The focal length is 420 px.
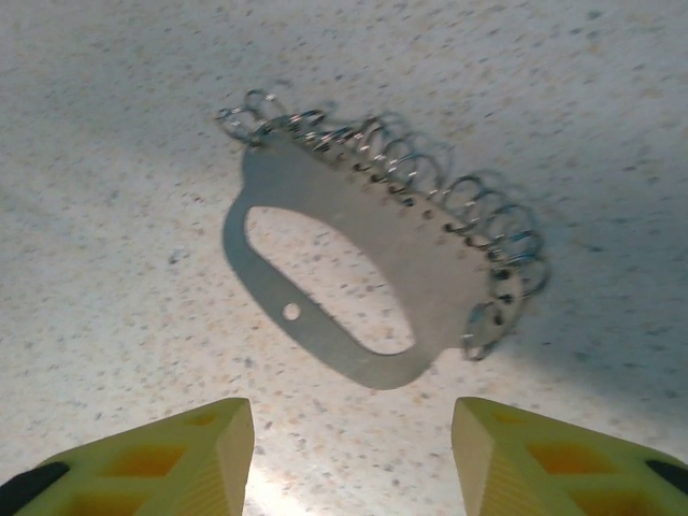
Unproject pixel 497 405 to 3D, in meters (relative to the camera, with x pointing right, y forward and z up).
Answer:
(0.031, 0.085, -0.029)

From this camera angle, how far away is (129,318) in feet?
0.739

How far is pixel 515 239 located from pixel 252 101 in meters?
0.151

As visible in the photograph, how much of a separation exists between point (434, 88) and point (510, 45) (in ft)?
0.114

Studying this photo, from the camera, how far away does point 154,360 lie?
0.214 metres

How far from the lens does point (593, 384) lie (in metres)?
0.144

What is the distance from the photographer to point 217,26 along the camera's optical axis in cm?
24.2

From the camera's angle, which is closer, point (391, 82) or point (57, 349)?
point (391, 82)

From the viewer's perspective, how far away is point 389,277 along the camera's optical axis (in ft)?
0.582

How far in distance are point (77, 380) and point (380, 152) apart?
0.670ft

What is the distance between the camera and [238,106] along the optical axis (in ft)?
0.738

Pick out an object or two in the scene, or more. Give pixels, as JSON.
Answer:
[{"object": "keyring", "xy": [376, 216]}]

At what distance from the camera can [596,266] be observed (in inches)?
5.93

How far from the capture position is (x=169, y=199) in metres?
0.230

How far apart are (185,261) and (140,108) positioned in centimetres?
10.7

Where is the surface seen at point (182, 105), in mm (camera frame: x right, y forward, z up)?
(-94, 240, 90)

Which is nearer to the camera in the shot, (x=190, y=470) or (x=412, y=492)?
(x=190, y=470)

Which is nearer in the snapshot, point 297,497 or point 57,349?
point 297,497
